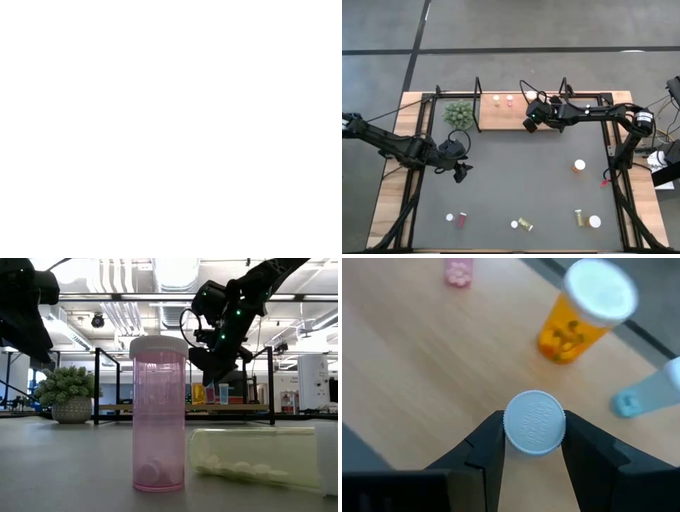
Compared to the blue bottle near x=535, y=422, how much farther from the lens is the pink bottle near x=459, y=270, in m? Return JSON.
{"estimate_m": 0.101}
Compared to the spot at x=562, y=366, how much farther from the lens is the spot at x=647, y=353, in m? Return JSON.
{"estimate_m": 1.085}
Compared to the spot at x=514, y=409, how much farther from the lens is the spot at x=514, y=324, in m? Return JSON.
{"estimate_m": 0.093}
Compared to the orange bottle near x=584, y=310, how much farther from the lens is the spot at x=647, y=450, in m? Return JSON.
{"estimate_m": 0.050}
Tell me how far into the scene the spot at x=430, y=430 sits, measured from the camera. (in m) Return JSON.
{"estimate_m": 0.147}
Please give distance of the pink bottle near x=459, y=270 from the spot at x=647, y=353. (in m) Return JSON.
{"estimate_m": 1.353}
